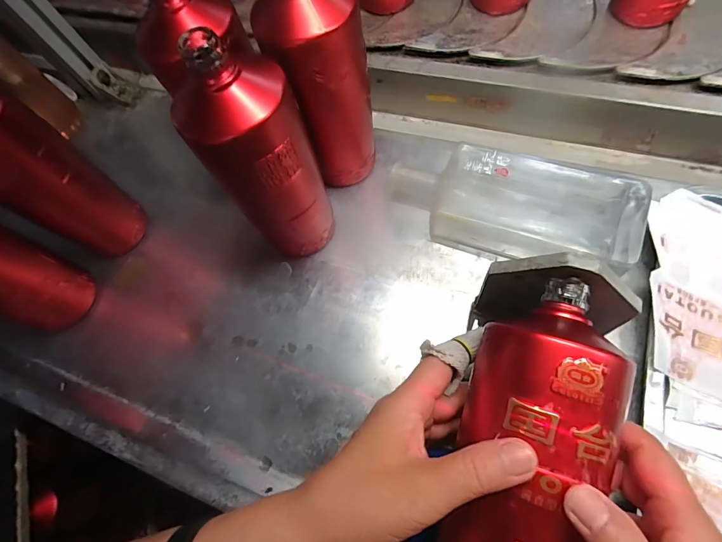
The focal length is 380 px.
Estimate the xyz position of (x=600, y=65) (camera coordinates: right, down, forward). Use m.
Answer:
(0.260, -0.223, 0.412)

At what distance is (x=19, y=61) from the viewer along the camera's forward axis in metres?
0.497

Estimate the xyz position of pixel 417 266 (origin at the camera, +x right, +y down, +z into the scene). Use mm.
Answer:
(58, -5, 389)

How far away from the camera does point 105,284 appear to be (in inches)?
17.35

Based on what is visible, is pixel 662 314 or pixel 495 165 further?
pixel 495 165

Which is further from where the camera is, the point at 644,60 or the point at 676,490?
the point at 644,60

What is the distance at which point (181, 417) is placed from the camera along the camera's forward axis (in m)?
0.358

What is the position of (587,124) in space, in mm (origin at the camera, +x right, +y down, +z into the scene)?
(252, -162, 422)

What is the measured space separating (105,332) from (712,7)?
754 mm

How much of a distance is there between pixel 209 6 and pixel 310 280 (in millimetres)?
250

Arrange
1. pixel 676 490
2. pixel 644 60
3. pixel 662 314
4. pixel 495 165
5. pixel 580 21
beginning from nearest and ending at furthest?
pixel 676 490, pixel 662 314, pixel 495 165, pixel 644 60, pixel 580 21

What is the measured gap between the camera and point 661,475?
0.665 feet

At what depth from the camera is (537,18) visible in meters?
0.457

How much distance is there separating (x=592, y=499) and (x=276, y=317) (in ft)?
0.955

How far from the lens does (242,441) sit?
34.3 centimetres

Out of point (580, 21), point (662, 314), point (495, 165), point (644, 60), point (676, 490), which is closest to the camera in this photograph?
point (676, 490)

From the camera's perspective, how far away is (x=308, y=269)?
405 millimetres

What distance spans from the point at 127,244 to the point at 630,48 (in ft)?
2.021

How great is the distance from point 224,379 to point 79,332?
173mm

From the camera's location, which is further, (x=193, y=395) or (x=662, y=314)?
(x=193, y=395)

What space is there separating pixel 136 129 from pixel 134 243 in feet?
0.682

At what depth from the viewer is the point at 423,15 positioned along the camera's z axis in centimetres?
49.4

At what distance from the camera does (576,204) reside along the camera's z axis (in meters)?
0.334
